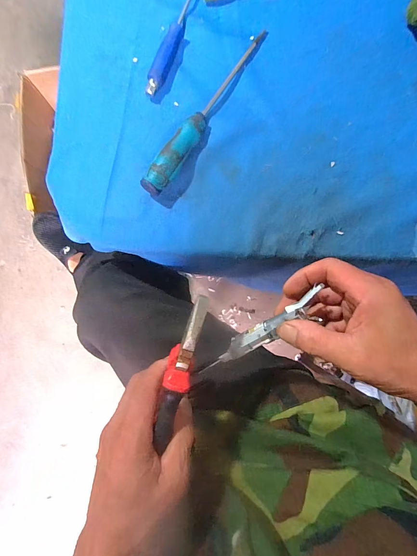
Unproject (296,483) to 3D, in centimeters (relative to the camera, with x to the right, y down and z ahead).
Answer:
(8.6, 20.0, 29.2)

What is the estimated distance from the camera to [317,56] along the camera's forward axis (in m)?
0.367

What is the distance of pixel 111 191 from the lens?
35.8 cm

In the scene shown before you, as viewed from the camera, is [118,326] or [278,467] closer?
[278,467]

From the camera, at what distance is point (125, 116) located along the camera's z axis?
0.365 metres

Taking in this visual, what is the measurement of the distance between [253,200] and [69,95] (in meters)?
0.260

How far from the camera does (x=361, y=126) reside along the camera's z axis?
0.359 meters

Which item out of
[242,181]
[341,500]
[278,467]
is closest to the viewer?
[341,500]

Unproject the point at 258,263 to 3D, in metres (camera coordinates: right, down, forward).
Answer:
(0.060, -0.018, 0.359)

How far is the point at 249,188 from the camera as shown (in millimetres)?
356

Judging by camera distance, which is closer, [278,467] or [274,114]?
[278,467]

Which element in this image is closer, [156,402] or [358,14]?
[156,402]

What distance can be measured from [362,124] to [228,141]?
16.2 centimetres

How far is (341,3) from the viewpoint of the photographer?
376 millimetres

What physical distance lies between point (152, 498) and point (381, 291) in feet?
0.761

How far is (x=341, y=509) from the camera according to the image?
0.267m

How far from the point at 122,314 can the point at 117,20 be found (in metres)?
0.366

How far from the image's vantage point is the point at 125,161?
362 mm

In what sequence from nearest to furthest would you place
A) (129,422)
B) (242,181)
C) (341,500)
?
(129,422) < (341,500) < (242,181)

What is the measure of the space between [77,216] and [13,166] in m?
0.890

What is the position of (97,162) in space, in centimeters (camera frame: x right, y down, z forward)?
(-13.3, -13.9, 36.1)

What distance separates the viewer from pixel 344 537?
0.226 m

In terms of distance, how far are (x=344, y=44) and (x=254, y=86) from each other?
123 millimetres
